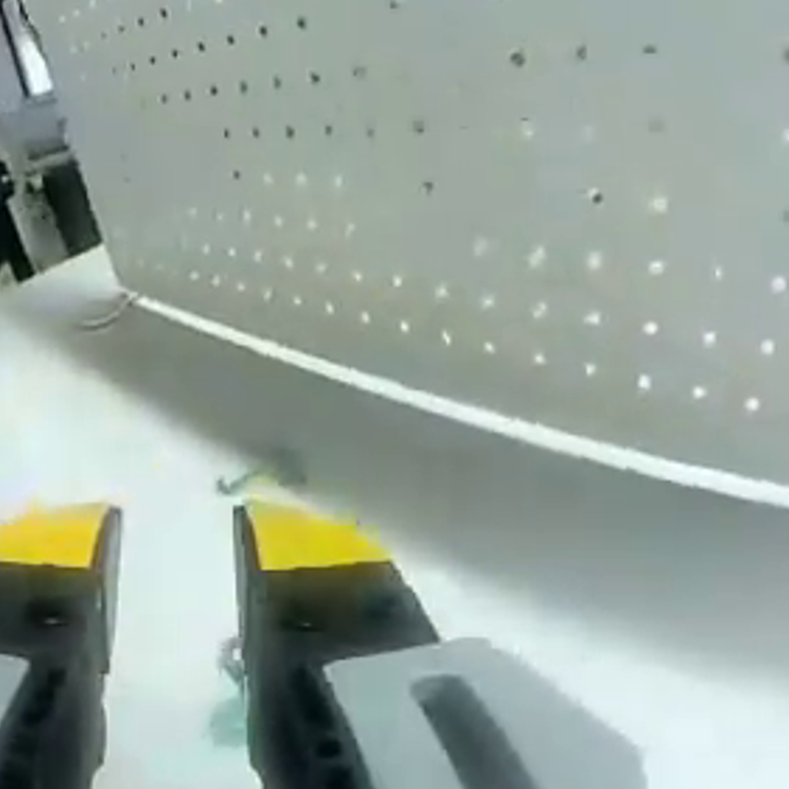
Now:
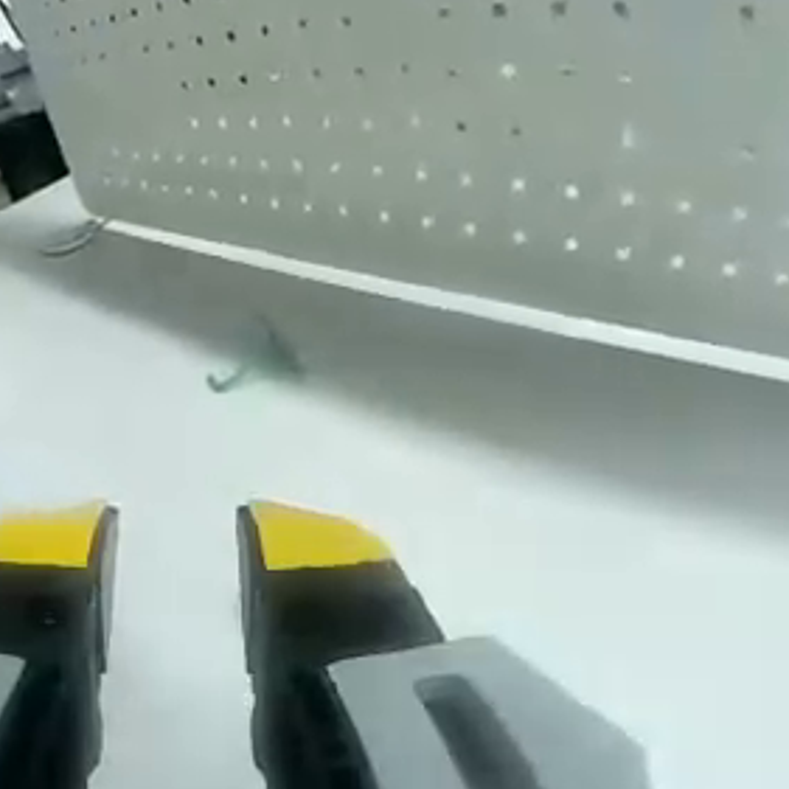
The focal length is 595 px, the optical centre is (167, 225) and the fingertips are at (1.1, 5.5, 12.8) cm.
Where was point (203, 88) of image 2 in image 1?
[229, 181]
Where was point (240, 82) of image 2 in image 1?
[265, 179]
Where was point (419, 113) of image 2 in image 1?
[444, 226]
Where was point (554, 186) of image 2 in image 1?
[577, 312]
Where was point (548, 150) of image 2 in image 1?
[573, 274]
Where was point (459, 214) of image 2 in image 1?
[479, 332]
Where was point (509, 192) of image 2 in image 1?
[531, 314]
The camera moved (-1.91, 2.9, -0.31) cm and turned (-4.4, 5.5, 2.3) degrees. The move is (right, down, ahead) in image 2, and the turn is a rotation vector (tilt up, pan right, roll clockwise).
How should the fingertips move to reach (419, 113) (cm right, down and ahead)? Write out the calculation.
Same point in image 1: (444, 226)
Lens distortion: too large to triangulate
Estimated depth ≈ 25.2 cm
Right of the camera ≈ 11.5 cm
Down from the camera ≈ -5.1 cm
From the fingertips = (right, down, depth) - fingertips = (11.5, -5.1, 25.2) - (1.1, 5.5, 12.8) = (10.4, -10.6, 12.4) cm
If I closed now, would that point be between the fingertips? no
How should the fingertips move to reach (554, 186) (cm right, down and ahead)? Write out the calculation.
Same point in image 1: (577, 312)
Lens distortion: too large to triangulate
Estimated depth ≈ 21.4 cm
Right of the camera ≈ 16.4 cm
Down from the camera ≈ -1.7 cm
From the fingertips = (right, down, depth) - fingertips = (16.4, -1.7, 21.4) - (1.1, 5.5, 12.8) = (15.3, -7.2, 8.6) cm
If I closed now, would that point be between the fingertips? no
